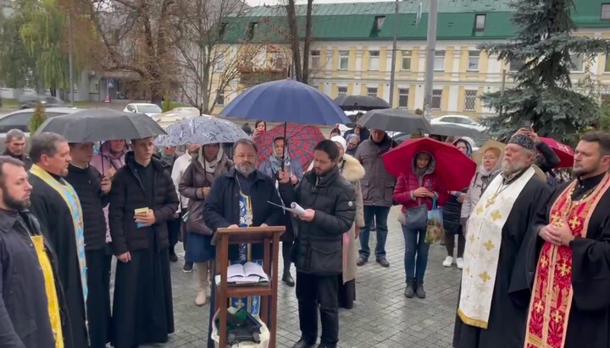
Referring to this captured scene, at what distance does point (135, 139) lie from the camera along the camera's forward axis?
15.0ft

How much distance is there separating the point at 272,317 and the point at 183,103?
55.3 ft

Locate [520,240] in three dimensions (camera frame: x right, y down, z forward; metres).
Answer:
(1.71, 0.53, 4.23)

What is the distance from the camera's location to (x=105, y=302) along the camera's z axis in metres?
4.73

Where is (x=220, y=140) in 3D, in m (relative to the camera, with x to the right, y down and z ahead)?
(-0.88, -0.34, 5.55)

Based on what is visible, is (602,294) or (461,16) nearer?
(602,294)

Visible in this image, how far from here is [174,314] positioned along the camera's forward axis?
5727 mm

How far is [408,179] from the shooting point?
6410mm

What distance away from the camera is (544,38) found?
902cm

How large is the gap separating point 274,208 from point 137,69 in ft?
42.7

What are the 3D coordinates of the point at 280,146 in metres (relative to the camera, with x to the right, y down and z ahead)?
(-0.25, -0.29, 5.63)

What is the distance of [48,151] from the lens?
3.82 meters

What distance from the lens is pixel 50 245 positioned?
3.59m

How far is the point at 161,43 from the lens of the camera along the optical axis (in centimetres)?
1608

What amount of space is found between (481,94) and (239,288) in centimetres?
775

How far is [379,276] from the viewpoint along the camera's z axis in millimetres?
7285

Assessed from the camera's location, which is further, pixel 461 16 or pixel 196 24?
pixel 461 16

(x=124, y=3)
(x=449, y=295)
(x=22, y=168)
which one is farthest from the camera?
(x=124, y=3)

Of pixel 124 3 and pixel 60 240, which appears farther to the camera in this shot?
pixel 124 3

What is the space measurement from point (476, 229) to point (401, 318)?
5.97 feet

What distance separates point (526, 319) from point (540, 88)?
237 inches

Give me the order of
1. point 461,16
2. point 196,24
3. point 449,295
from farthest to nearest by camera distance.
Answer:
point 461,16 > point 196,24 > point 449,295

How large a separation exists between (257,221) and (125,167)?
49.6 inches
